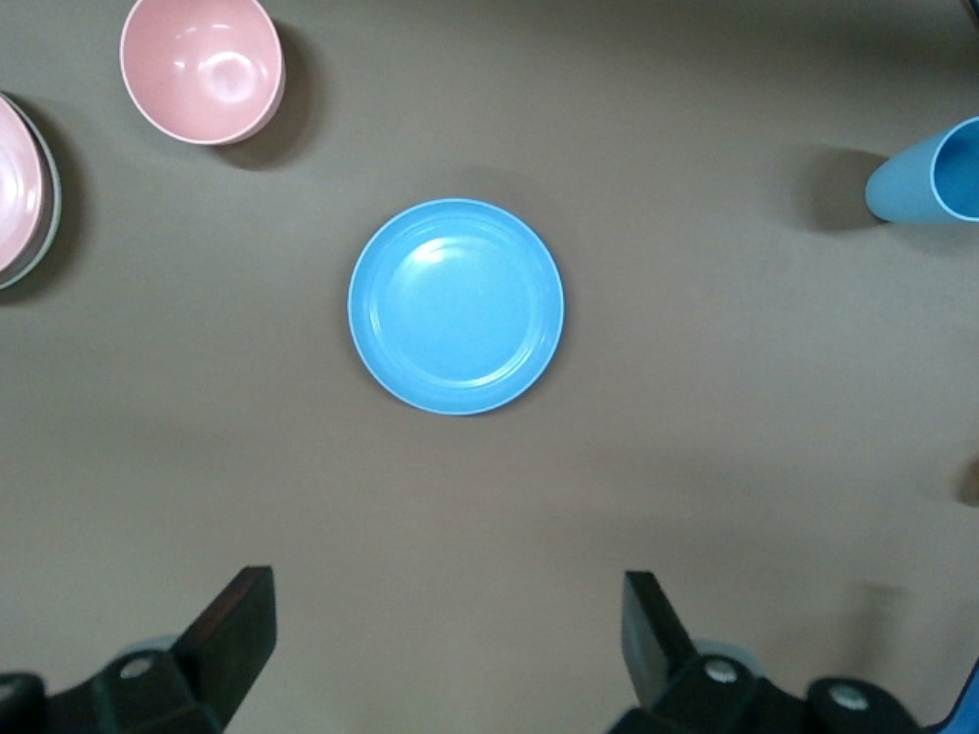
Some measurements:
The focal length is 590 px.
Q1. Hey, is the blue plate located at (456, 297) within 20 cm of your fingertips right now?
A1. No.

